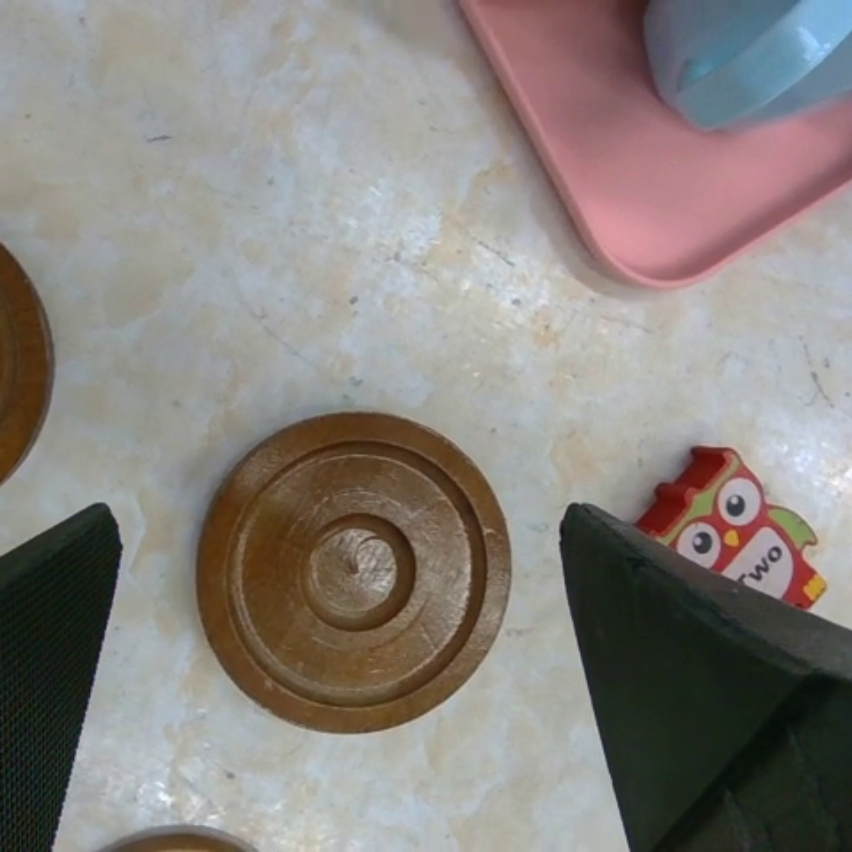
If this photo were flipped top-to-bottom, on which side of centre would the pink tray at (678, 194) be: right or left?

Right

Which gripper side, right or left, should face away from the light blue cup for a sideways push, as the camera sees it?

Left

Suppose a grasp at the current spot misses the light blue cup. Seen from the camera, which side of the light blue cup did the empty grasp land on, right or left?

Left

